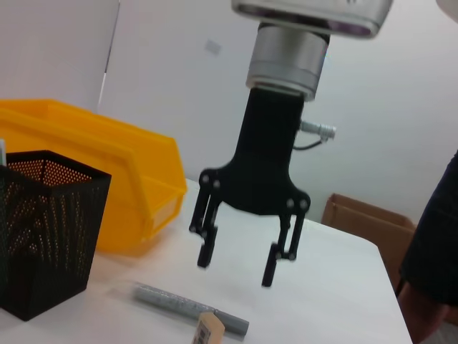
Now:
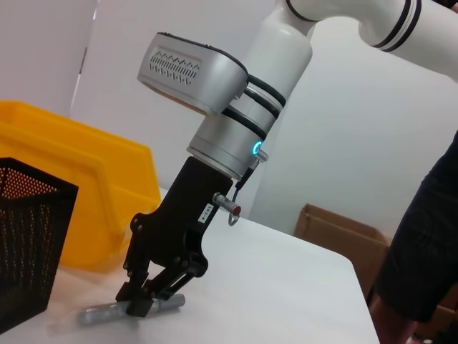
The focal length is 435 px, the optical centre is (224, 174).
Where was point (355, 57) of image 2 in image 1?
[378, 43]
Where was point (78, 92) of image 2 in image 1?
[104, 89]
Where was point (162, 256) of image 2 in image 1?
moved
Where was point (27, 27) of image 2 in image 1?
[55, 29]
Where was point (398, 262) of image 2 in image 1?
[427, 247]
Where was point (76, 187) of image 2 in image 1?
[110, 175]
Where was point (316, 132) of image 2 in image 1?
[340, 121]
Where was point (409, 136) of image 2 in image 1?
[437, 121]
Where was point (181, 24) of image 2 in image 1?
[201, 18]
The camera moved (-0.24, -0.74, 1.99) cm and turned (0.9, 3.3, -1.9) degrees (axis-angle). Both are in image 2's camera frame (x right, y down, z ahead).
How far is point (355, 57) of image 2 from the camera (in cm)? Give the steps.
Same point in image 1: (378, 43)
Lens distortion: small
With the camera's turn undone = (378, 43) rotated by (-0.9, -3.3, 1.9) degrees = (354, 57)
Shift in x = 354 - 355 = -1 px, too small to triangulate
Depth by eye ≈ 261.2 cm
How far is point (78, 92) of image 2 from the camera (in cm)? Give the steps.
Same point in image 1: (104, 89)
Lens distortion: small
With the camera's turn undone = (104, 89) rotated by (-0.9, -3.3, 1.9) degrees = (80, 90)
Shift in x = 80 - 78 = 2 px, too small to triangulate
Depth by eye ≈ 86.1 cm
